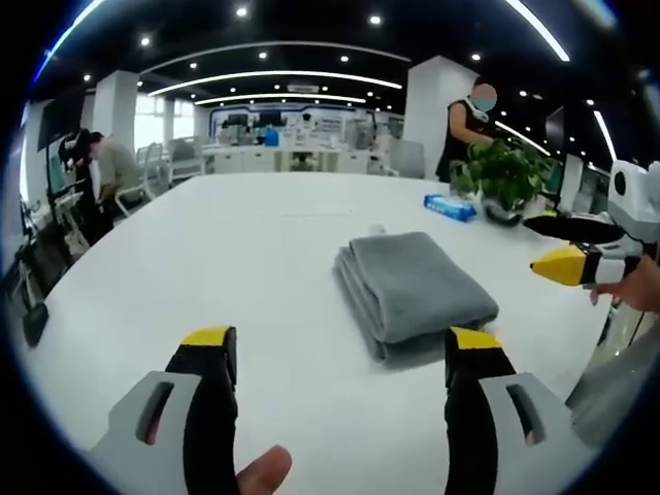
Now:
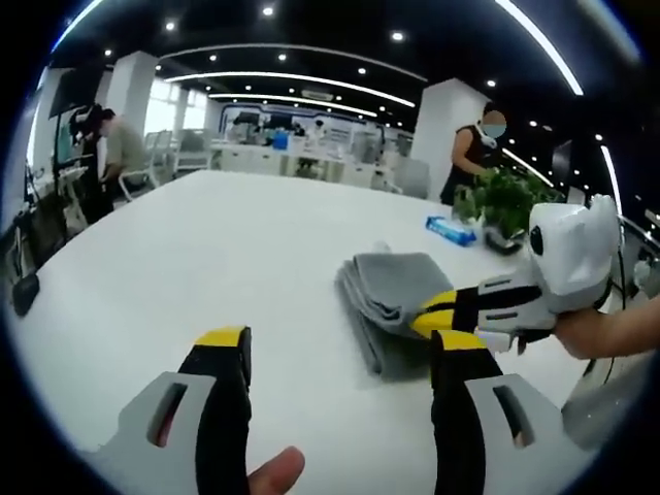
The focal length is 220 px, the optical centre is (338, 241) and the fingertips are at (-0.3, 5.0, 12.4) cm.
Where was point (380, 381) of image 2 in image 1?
[385, 366]
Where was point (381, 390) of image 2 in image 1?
[385, 375]
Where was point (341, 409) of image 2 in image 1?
[345, 399]
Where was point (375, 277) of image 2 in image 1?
[373, 262]
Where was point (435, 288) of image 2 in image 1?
[436, 266]
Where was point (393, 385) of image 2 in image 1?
[398, 370]
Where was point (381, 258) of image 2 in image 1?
[377, 241]
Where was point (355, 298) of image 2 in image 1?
[353, 285]
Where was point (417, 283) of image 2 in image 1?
[416, 263]
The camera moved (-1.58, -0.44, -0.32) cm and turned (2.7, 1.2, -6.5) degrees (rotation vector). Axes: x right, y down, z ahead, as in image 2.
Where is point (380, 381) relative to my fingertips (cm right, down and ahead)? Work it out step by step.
In image 1: (385, 366)
Lens distortion: too large to triangulate
Depth ≈ 18.3 cm
Right of the camera ≈ 4.2 cm
Down from the camera ≈ 14.0 cm
From the fingertips = (right, down, depth) - fingertips = (4.2, 14.0, 18.3) - (-0.3, 5.0, 12.4) = (4.5, 9.0, 5.9) cm
If I closed now, would that point be between the fingertips? no
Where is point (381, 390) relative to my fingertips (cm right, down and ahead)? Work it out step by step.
In image 1: (385, 375)
Lens distortion: too large to triangulate
Depth ≈ 17.3 cm
Right of the camera ≈ 4.1 cm
Down from the camera ≈ 14.4 cm
From the fingertips = (right, down, depth) - fingertips = (4.1, 14.4, 17.3) - (-0.3, 5.0, 12.4) = (4.4, 9.4, 4.9) cm
If I closed now, would that point be between the fingertips? no
